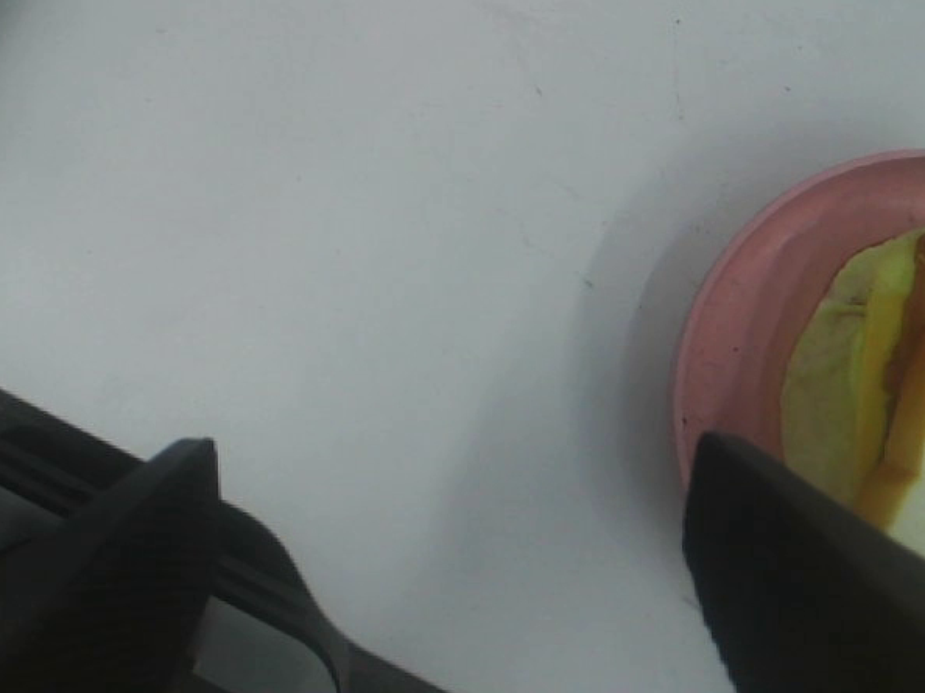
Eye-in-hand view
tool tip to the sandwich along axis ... 148 mm.
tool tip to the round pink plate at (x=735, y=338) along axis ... 178 mm.
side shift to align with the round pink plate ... 115 mm to the right.
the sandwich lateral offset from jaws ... 156 mm to the right.
